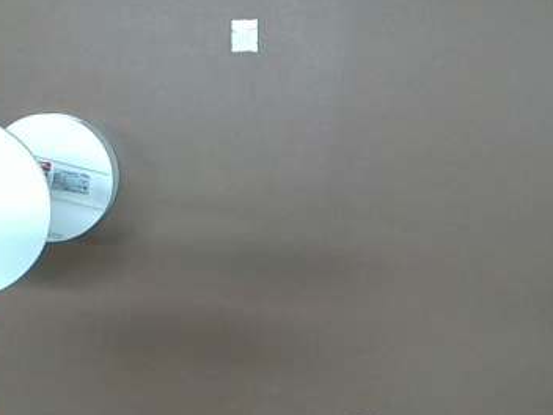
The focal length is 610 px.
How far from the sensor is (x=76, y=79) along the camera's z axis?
1.813ft

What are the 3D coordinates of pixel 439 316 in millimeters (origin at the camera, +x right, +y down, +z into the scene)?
(160, 109, 626)

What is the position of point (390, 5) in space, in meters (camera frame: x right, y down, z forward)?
(0.104, -0.188, 0.577)

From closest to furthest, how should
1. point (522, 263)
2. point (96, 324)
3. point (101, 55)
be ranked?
point (101, 55) → point (96, 324) → point (522, 263)

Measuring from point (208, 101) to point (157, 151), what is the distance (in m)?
0.067

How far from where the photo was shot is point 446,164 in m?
0.605

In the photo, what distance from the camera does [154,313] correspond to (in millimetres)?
593

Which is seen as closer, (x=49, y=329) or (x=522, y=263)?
(x=49, y=329)

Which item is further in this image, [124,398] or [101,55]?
[124,398]

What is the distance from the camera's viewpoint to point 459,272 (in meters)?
0.622

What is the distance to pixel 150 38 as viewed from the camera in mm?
555

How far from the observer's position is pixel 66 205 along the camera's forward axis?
1.773 ft

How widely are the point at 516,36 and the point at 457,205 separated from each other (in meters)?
0.166

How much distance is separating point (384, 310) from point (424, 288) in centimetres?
4.6

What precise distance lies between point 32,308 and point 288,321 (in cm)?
25.3

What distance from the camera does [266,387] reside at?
0.617 meters

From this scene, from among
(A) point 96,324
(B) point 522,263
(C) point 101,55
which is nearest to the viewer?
(C) point 101,55

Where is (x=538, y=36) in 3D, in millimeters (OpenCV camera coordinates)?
(244, -160, 597)

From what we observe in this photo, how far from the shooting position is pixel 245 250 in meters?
0.594

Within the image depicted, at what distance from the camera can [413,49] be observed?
0.585 m

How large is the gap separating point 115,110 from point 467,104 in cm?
33.4

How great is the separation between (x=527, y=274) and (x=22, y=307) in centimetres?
50.0

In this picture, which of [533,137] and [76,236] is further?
[533,137]
